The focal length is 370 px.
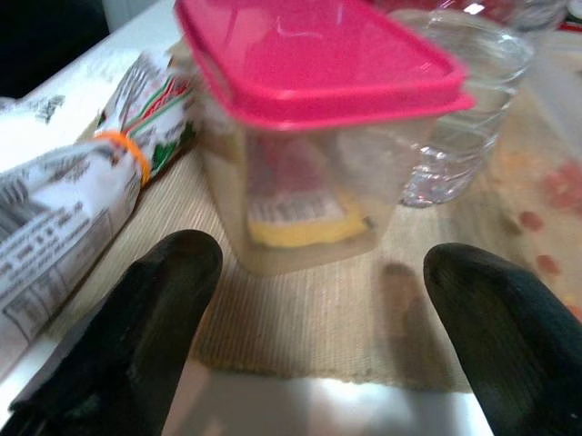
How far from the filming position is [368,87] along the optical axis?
0.088m

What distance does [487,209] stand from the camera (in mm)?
163

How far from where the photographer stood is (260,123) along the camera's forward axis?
81 mm

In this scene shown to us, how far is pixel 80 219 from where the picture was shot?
10.8 cm

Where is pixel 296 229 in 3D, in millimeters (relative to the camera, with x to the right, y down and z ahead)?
(1, 3, 118)

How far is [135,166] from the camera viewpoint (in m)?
0.134

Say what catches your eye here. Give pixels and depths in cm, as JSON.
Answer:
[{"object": "banded printed packet", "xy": [74, 208], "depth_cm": 10.7}, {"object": "pink lid", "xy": [323, 64], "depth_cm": 9.6}]

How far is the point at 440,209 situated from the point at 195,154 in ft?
0.377

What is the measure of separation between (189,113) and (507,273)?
0.134 metres

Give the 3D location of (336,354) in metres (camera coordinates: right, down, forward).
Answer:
(0.014, 0.042, 0.116)

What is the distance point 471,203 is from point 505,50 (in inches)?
2.62

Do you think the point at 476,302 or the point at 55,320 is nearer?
the point at 476,302

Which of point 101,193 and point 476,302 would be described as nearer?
point 476,302

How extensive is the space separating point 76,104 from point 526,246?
22.0 centimetres

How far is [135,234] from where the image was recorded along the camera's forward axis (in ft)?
0.463

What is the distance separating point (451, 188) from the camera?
0.155 m

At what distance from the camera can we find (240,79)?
83 millimetres

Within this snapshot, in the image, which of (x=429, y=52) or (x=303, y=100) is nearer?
(x=303, y=100)
